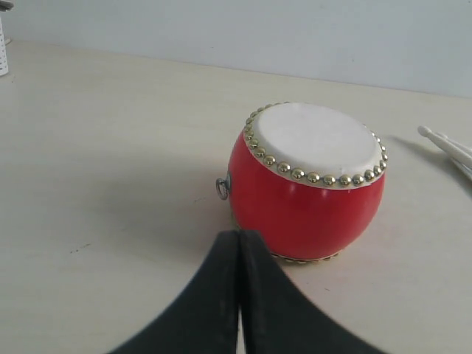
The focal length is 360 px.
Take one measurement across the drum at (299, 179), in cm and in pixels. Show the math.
Actual size ≈ 13.2 cm
Edge pixels: (233, 147), (374, 215)
Size in the image = √((374 - 233)² + (215 - 147)²) = 157 px
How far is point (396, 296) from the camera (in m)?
0.315
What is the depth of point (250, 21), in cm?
61.4
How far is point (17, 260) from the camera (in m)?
0.294
